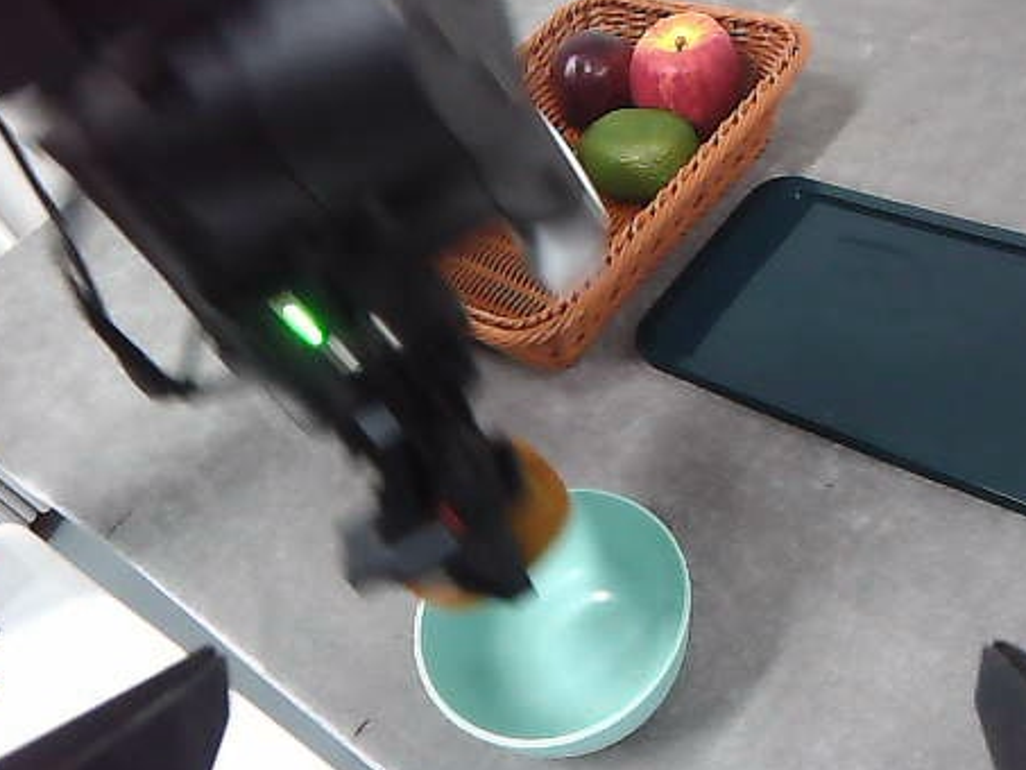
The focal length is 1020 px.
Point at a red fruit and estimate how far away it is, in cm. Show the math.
Location: (687, 71)
Edge pixels: (638, 46), (738, 88)
Size in pixels = √((738 − 638)² + (88 − 46)²) = 108 px
Actual size ≈ 6.7 cm
Depth = focal length × actual size ÷ size in pixels = 1020 × 6.7 ÷ 108 = 63.3 cm
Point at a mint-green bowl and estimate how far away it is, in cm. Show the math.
Location: (556, 671)
Edge pixels: (455, 721), (681, 552)
Size in pixels = √((681 − 455)² + (721 − 552)²) = 282 px
Actual size ≈ 11.5 cm
Depth = focal length × actual size ÷ size in pixels = 1020 × 11.5 ÷ 282 = 41.6 cm
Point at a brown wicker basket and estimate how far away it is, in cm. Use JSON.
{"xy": [542, 327], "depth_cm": 52.3}
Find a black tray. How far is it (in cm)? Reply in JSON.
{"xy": [1020, 368], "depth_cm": 50.7}
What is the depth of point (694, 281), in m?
0.598
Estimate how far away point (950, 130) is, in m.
0.630
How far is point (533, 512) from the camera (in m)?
0.357
